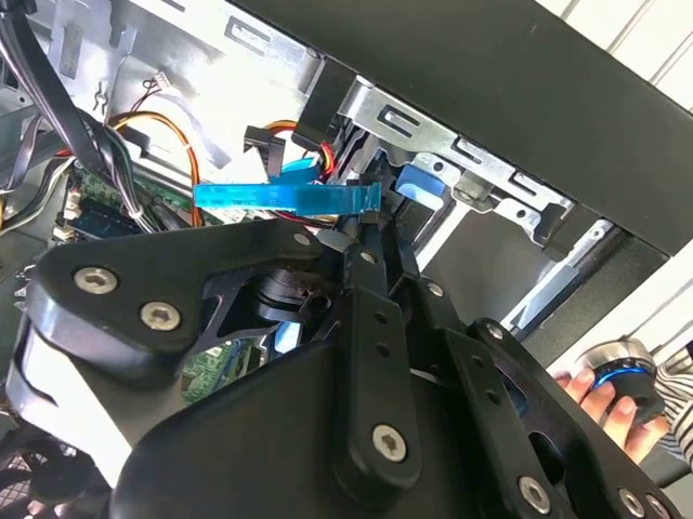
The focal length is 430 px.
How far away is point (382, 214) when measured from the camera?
0.156m

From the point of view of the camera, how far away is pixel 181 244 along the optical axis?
0.087 m

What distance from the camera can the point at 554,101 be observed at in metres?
0.116

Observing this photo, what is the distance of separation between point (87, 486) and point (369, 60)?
0.376 metres

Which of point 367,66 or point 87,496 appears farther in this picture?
point 87,496

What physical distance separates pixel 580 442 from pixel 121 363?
0.293ft

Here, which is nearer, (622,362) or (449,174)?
(449,174)

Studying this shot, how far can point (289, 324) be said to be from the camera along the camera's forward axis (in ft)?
0.373

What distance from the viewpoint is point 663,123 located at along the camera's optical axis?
0.119 m

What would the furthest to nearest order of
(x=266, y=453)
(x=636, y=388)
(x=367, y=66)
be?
(x=636, y=388)
(x=367, y=66)
(x=266, y=453)

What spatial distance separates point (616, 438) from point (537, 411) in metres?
0.336

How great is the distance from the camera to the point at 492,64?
0.112 meters

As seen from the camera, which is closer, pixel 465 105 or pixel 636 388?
pixel 465 105

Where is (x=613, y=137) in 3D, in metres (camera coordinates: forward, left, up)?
(0.121, -0.077, 0.034)

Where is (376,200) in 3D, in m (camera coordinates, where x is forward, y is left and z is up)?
(0.151, -0.011, 0.020)

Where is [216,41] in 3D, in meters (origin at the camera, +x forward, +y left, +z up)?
(0.112, 0.034, 0.057)

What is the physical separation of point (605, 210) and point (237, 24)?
0.120m

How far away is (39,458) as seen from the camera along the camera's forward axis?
0.337 metres

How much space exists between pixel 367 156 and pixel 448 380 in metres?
0.096

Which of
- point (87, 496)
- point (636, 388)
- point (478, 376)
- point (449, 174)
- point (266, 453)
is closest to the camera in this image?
point (266, 453)

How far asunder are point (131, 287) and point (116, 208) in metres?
0.271

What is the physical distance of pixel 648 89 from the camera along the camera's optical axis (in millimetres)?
115

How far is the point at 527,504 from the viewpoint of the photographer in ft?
0.208
